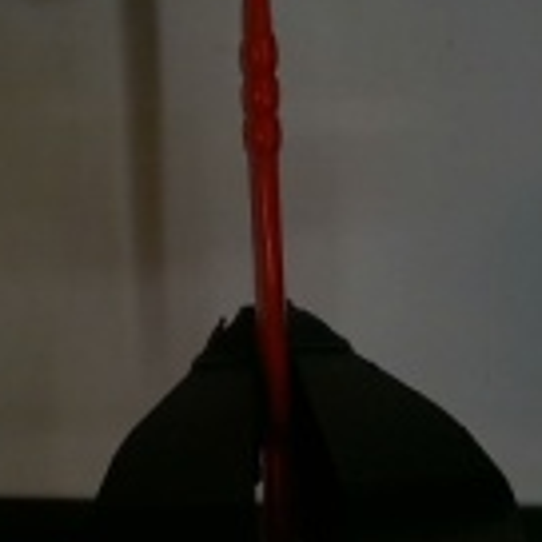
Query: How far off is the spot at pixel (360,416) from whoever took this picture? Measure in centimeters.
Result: 9.1 cm.
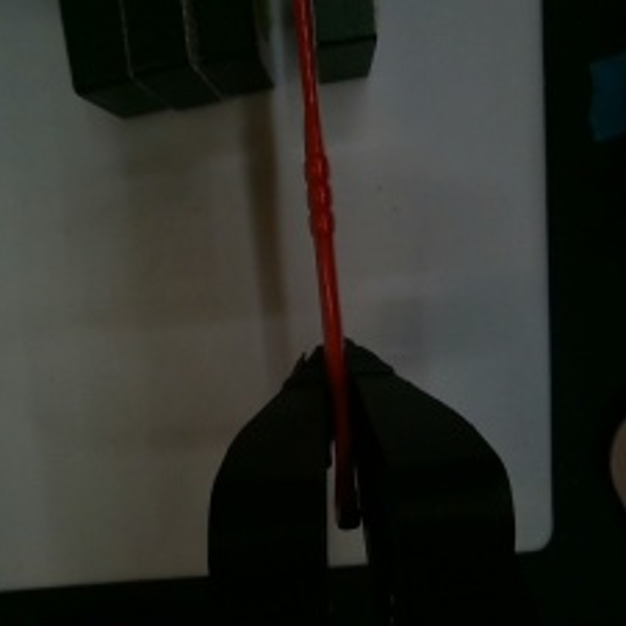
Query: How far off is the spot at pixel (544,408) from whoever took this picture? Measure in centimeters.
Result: 19.3 cm.
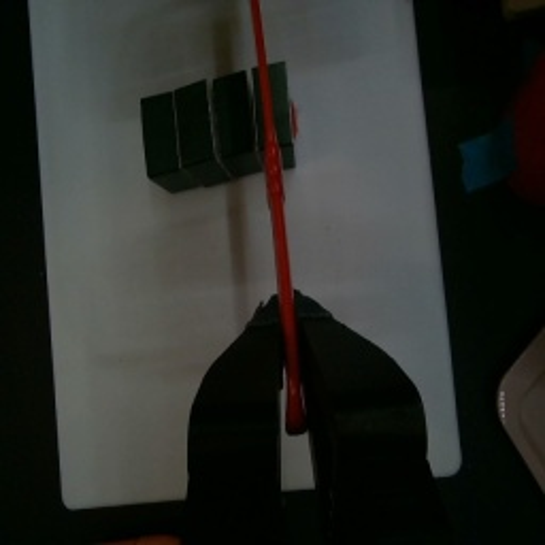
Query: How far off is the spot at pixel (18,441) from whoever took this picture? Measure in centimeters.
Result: 22.7 cm.
